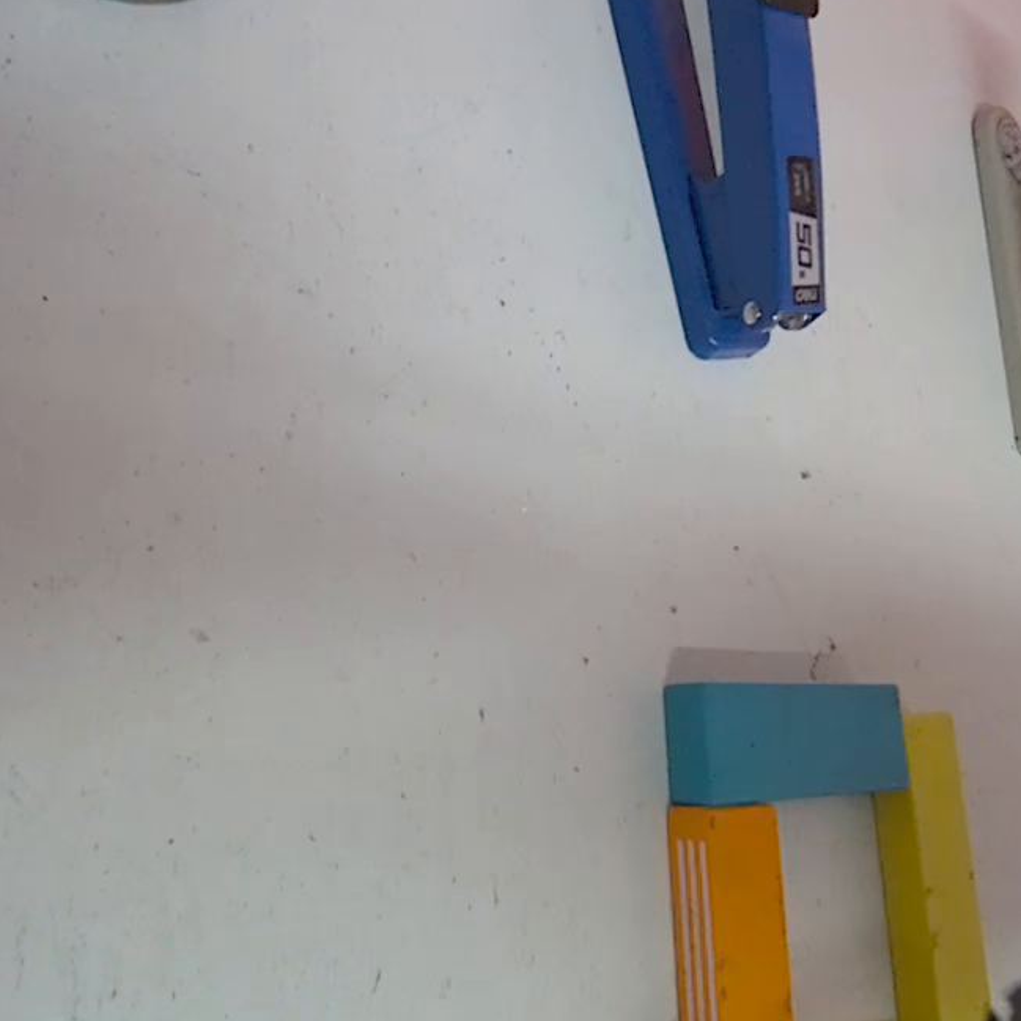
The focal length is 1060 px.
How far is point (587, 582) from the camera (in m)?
0.274
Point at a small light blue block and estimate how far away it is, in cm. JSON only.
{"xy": [754, 741], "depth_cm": 27.6}
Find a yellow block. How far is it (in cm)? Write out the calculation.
Position in the image: (722, 847)
Opposite edges: (678, 1014), (792, 1007)
Size in the image = sqrt((792 - 678)^2 + (1014 - 1007)^2) = 114 px
Real size: about 3.0 cm
Depth = focal length * real size / size in the image = 1060 * 3.0 / 114 = 27.9 cm
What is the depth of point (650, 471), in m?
0.297
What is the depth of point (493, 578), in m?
0.256
